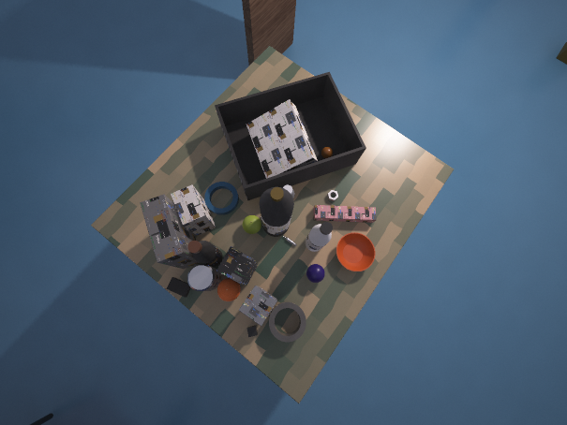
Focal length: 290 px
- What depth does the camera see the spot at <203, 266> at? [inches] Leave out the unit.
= 31.9
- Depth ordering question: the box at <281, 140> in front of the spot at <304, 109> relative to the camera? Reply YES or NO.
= YES
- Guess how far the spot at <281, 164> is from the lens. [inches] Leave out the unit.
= 36.3
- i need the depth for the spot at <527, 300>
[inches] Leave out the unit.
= 70.5
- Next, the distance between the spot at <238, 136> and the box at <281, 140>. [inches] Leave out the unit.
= 7.7
